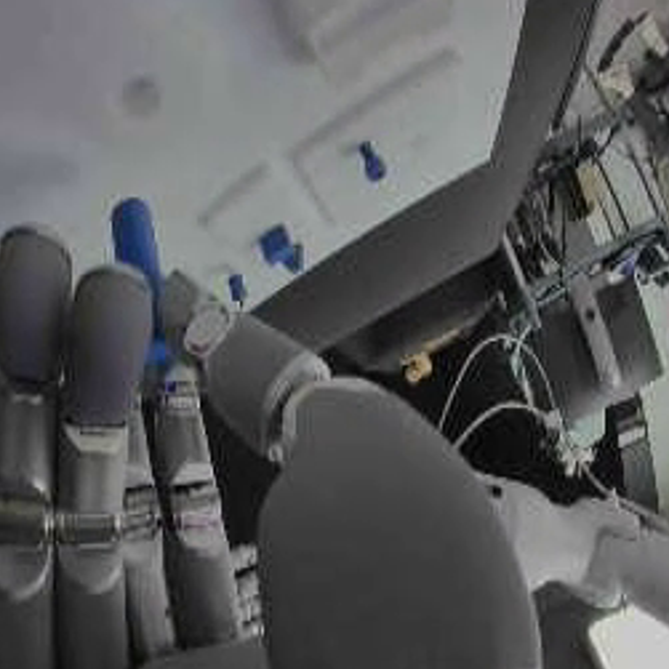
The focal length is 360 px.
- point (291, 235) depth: 30.0 cm
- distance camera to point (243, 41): 13.4 cm
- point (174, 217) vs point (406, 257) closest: point (174, 217)
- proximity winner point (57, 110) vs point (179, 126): point (57, 110)
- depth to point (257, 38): 13.7 cm
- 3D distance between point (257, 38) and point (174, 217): 10.0 cm
